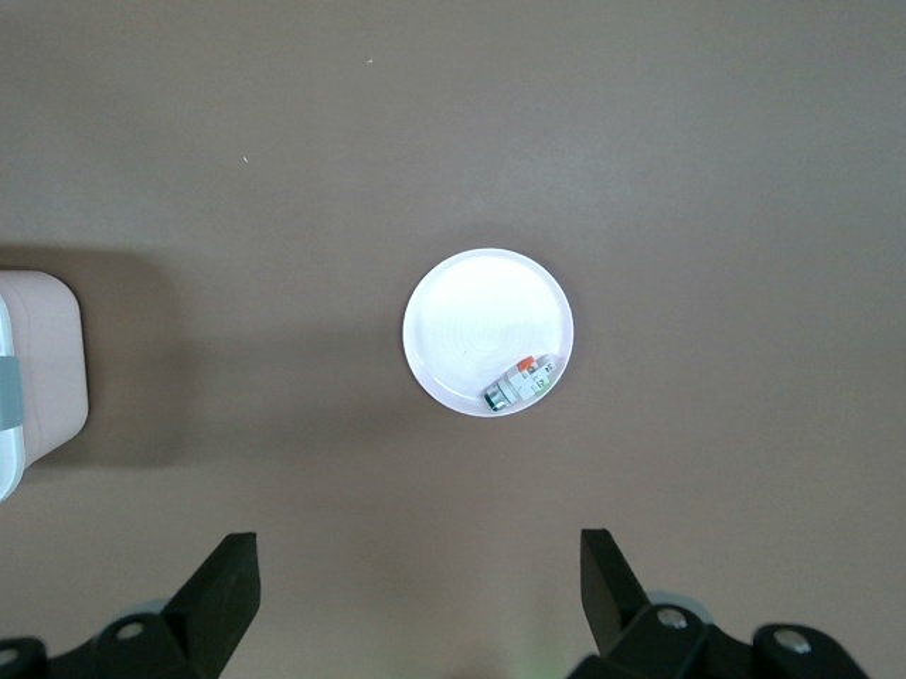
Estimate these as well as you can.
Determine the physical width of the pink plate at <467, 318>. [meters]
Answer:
0.186 m.
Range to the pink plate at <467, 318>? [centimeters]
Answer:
60.6 cm.
